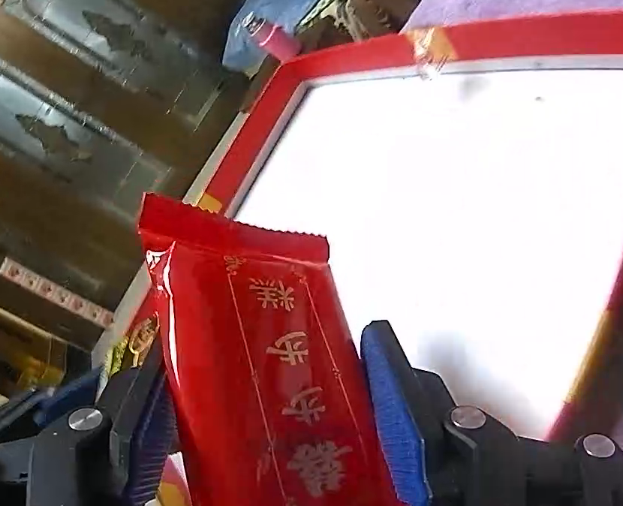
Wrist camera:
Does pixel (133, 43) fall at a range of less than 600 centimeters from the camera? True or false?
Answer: True.
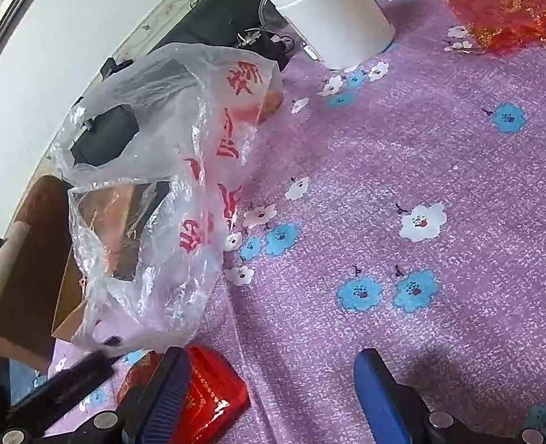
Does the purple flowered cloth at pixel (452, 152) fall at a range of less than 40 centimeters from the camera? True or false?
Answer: True.
